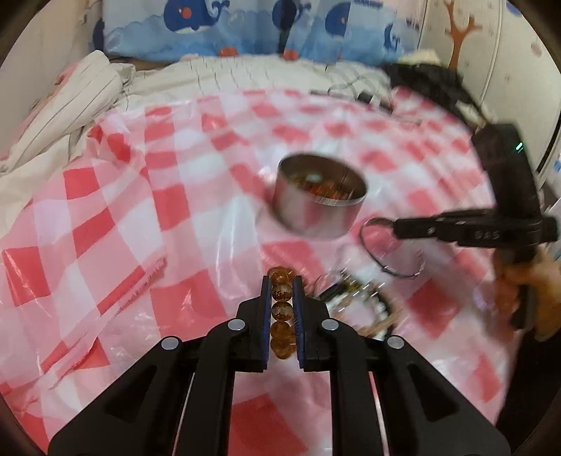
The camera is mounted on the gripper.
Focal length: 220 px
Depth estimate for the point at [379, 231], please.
Approximately 23.3 cm.

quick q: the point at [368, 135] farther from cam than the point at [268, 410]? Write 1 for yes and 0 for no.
1

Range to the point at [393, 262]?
Approximately 20.5 cm.

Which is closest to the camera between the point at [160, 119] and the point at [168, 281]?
The point at [168, 281].

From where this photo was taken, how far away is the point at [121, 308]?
Approximately 12.8 cm.

